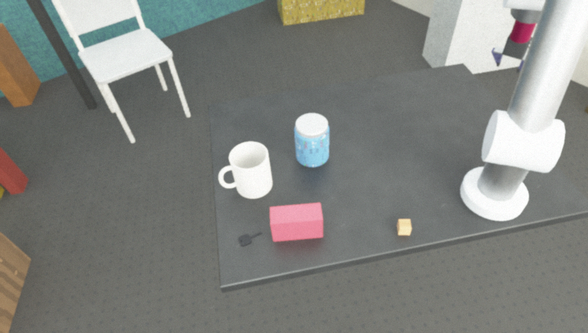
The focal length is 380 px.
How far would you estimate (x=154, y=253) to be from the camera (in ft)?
5.979

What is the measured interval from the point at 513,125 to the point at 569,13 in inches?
8.10

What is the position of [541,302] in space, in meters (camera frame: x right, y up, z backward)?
(1.017, -0.559, -1.565)

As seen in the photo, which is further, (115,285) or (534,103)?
(115,285)

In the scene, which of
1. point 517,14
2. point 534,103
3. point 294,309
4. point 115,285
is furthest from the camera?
point 115,285

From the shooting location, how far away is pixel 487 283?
1633 mm

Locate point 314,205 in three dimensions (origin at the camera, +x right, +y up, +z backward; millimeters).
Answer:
(45, -86, -835)

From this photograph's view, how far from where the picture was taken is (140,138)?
7.834 ft

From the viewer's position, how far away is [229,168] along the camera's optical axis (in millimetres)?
894

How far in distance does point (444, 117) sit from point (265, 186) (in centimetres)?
56.8

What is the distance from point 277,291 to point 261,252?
893 millimetres

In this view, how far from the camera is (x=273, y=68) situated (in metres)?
2.836

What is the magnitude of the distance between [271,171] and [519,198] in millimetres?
587

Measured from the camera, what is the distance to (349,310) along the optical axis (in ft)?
5.208

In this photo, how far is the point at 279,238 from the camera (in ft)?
2.796

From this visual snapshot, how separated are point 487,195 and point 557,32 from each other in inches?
14.24

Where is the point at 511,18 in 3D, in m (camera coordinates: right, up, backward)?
(1.356, 0.923, -2.379)

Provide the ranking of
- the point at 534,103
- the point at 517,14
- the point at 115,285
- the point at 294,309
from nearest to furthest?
1. the point at 534,103
2. the point at 517,14
3. the point at 294,309
4. the point at 115,285

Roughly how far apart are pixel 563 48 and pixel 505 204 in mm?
349

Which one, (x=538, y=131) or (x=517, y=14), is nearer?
(x=538, y=131)

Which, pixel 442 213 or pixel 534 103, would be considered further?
pixel 442 213

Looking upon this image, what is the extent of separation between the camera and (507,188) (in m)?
0.821

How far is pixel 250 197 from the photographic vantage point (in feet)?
3.091
